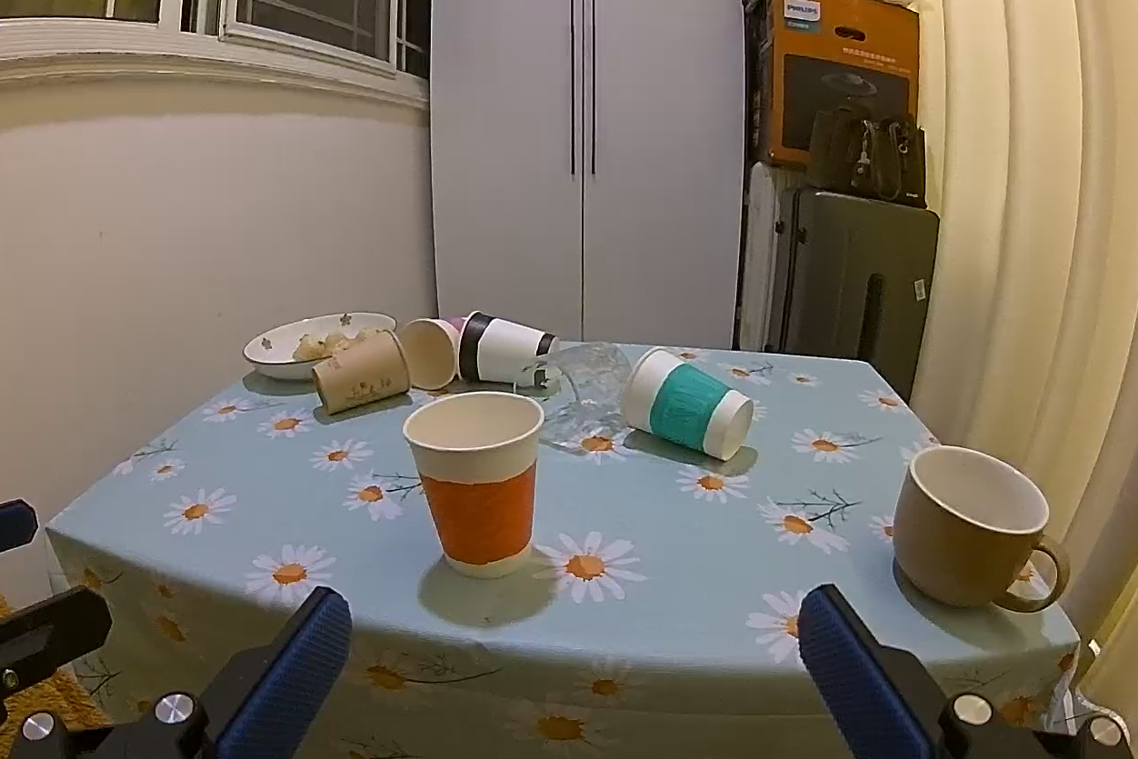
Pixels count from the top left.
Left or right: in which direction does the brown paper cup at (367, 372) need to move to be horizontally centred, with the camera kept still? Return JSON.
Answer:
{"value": "right"}
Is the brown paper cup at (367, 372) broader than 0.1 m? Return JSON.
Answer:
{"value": false}
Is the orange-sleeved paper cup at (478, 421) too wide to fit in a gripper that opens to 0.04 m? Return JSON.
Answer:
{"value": true}
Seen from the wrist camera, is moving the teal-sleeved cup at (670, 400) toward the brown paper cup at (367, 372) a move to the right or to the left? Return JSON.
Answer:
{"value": "left"}
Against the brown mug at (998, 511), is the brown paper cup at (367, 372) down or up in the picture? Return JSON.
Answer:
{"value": "up"}
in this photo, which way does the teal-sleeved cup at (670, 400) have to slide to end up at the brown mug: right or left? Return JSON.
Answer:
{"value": "right"}
